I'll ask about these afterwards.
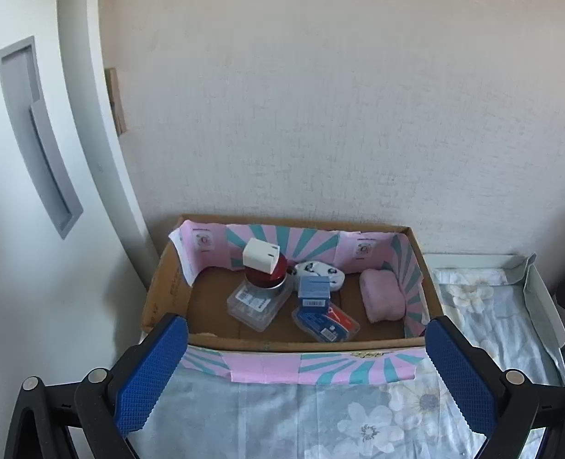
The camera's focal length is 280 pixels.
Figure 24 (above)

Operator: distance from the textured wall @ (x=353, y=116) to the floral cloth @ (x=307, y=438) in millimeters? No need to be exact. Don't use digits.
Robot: three hundred seventy-nine millimetres
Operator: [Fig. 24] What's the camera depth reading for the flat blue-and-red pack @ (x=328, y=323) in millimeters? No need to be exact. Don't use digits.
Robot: three hundred forty-four millimetres
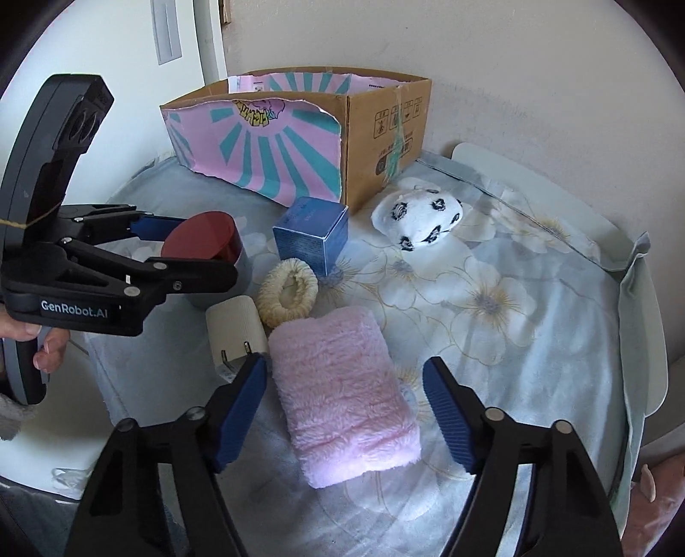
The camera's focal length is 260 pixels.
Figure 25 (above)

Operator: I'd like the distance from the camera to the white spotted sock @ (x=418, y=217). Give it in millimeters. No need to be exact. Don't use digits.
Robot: one hundred sixty-one millimetres
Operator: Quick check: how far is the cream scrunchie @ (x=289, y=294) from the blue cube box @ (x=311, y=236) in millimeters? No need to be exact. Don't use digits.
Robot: thirty-seven millimetres
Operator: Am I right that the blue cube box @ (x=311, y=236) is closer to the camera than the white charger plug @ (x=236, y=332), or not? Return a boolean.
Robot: false
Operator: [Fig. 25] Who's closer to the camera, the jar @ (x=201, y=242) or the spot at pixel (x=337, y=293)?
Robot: the jar @ (x=201, y=242)
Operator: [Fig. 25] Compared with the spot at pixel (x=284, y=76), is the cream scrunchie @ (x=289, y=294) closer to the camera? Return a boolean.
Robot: true
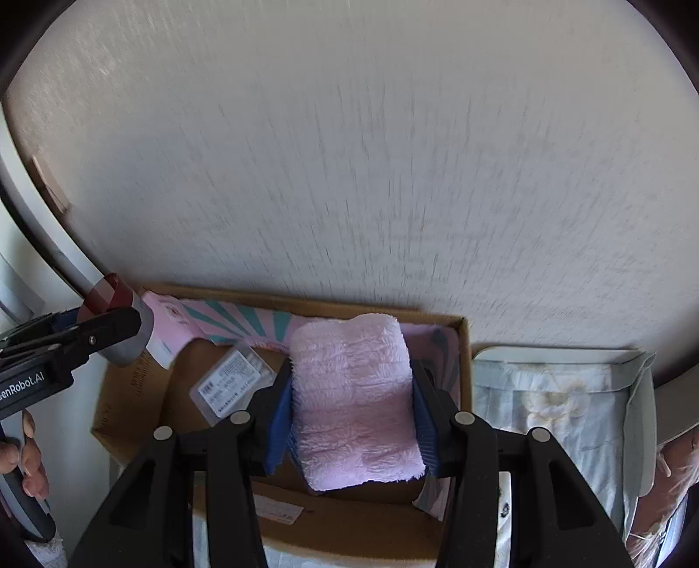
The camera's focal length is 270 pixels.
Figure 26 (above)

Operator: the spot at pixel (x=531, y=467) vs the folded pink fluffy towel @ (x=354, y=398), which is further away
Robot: the folded pink fluffy towel @ (x=354, y=398)
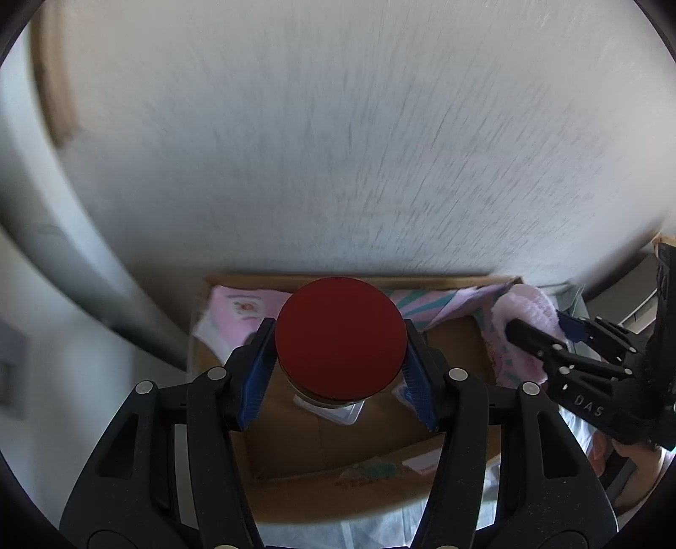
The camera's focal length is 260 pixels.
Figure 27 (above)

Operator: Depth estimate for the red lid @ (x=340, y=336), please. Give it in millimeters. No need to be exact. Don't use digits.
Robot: one hundred millimetres
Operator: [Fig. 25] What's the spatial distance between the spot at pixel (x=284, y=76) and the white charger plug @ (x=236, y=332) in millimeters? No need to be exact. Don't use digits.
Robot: three hundred forty-three millimetres
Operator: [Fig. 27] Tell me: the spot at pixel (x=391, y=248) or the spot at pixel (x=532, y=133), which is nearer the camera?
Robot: the spot at pixel (x=532, y=133)
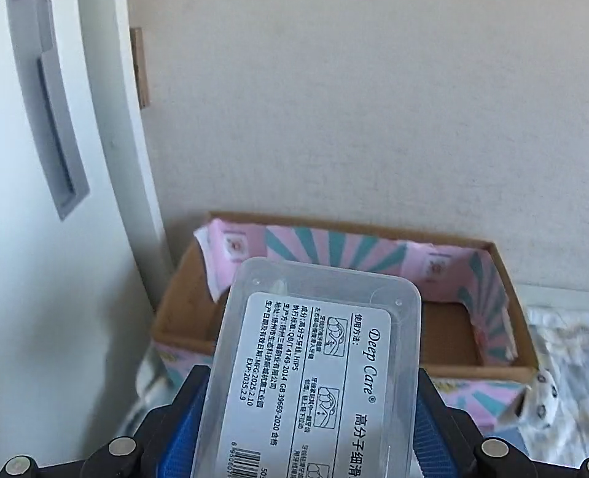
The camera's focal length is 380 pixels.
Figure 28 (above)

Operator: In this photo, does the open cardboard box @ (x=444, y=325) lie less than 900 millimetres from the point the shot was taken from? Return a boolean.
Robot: true
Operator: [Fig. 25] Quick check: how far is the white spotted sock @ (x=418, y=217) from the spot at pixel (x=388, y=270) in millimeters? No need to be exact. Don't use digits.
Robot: forty millimetres
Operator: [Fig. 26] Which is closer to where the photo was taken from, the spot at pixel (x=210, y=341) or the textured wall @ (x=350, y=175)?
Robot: the textured wall @ (x=350, y=175)
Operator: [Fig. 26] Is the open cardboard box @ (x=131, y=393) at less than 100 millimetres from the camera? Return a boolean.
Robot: false
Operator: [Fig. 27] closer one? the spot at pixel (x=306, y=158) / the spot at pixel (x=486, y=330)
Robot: the spot at pixel (x=306, y=158)
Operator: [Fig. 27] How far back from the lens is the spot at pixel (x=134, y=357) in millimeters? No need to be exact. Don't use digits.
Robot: one hundred seventy-three millimetres
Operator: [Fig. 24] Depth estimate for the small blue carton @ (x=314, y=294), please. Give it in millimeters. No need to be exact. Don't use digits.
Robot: three hundred fifty-three millimetres
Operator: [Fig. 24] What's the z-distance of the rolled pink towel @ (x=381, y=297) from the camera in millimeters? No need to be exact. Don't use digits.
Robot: three hundred sixty-eight millimetres
